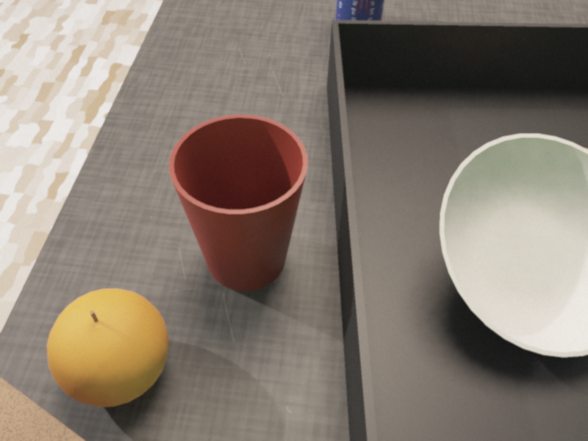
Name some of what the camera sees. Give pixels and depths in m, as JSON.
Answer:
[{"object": "cup", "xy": [240, 181], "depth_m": 0.420}]

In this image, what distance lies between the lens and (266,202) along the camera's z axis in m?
0.430

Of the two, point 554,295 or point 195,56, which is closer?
point 554,295

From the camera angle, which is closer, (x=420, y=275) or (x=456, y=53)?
(x=420, y=275)

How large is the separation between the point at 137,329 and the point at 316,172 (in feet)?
0.752

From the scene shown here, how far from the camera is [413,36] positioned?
1.728 ft

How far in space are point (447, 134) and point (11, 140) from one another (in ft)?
4.919

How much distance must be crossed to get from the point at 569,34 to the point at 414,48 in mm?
145

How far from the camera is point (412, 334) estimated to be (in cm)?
39.8

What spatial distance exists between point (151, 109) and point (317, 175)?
0.182 metres

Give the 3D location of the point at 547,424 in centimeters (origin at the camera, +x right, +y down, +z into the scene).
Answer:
(16.4, 13.2, 36.0)

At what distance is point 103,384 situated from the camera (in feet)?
1.056

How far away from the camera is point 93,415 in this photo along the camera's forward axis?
361 mm

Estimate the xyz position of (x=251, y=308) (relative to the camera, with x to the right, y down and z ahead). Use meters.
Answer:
(-0.032, 0.065, 0.412)

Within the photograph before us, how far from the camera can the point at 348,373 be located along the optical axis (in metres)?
0.366

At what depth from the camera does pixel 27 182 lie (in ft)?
5.075

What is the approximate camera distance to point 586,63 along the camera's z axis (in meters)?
0.551
